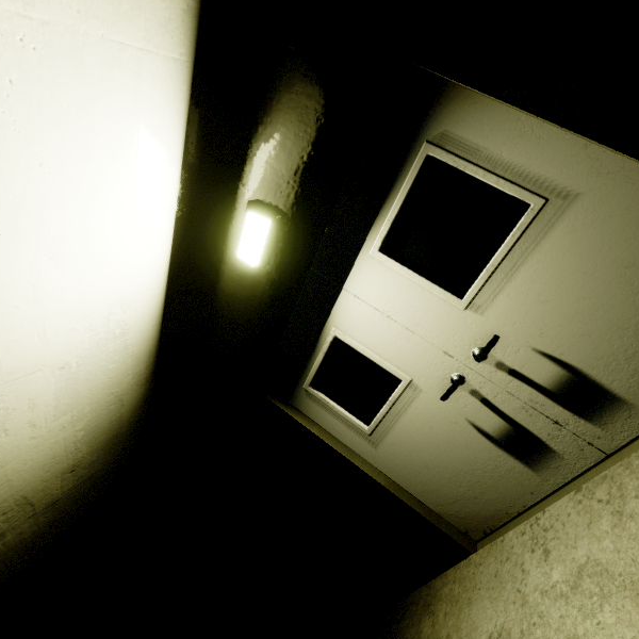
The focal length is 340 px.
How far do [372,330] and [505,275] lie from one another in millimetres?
1051

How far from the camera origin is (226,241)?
2995 mm

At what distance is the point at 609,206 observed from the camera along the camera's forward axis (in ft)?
5.83

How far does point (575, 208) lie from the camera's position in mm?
1847

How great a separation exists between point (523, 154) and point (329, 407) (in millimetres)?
2519

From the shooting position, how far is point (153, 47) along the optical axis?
5.99 ft

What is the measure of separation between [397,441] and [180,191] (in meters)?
2.77

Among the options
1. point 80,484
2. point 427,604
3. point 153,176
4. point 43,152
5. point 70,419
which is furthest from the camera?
point 80,484

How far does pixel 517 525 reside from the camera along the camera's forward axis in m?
2.77

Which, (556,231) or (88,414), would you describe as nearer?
(556,231)

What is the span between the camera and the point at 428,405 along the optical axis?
9.19 ft

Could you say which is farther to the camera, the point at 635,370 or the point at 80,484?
the point at 80,484

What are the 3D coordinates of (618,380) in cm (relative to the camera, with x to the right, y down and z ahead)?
(184, 37, 208)

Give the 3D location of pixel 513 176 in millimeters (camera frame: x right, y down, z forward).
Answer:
(1120, -827, 1924)

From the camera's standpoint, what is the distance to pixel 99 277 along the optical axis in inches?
94.0

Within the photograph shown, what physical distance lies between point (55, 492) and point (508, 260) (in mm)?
4476

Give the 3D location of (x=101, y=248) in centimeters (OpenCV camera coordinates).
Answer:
(-144, -47, 227)

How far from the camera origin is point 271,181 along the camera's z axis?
255 centimetres

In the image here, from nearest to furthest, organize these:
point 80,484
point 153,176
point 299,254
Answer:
point 153,176, point 299,254, point 80,484

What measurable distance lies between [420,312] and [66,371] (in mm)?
2707

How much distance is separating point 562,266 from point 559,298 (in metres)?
0.20

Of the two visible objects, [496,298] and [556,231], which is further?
[496,298]

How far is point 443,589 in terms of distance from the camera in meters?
3.16
